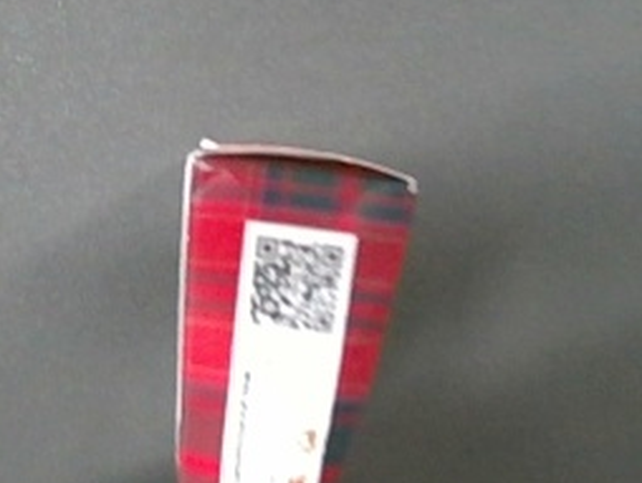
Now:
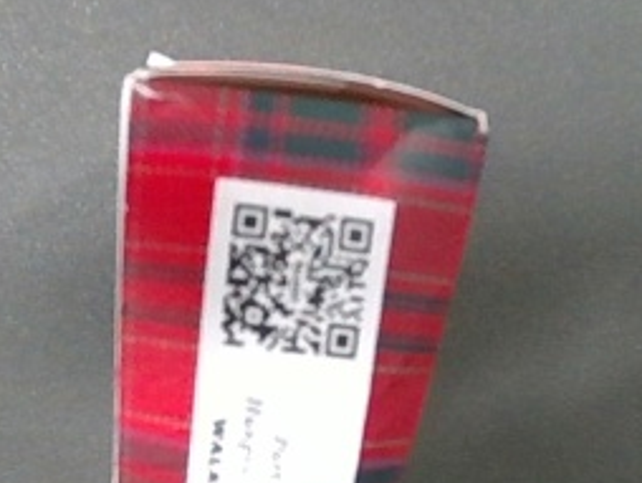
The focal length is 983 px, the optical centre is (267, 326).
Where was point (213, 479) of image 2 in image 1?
[244, 406]
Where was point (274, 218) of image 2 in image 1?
[281, 246]
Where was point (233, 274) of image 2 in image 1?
[257, 280]
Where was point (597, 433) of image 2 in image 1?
[520, 392]
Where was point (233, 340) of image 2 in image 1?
[256, 320]
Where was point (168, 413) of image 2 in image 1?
[215, 366]
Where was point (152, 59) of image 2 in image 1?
[179, 106]
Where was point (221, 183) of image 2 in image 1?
[248, 223]
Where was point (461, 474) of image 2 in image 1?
[415, 423]
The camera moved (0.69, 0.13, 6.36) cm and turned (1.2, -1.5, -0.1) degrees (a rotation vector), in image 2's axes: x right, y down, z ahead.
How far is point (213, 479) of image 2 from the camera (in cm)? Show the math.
Same point in image 1: (244, 406)
Lens distortion: small
With the camera's turn undone = (244, 406) rotated by (-1.2, 1.5, 0.1) degrees = (270, 427)
Parallax in x = 270 - 213 = 57 px
Pixels from centre = 270 - 267 = 3 px
Depth = (focal length * move right - pixels from centre * move ahead) / parallax = (983 * 0.69 - 3 * 6.36) / 57 = (678.27 - 19.08) / 57 = 659.19 / 57 = 11.6 cm
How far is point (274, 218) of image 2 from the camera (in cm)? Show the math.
Same point in image 1: (281, 246)
Lens distortion: small
With the camera's turn undone = (281, 246) rotated by (-1.2, 1.5, 0.1) degrees = (307, 267)
Parallax in y = 267 - 218 = 49 px
Pixels from centre = 267 - 326 = -59 px
Depth = (focal length * move down - pixels from centre * move ahead) / parallax = (983 * 0.13 - (-59) * 6.36) / 49 = (127.79 - (-375.24)) / 49 = 503.03 / 49 = 10.3 cm
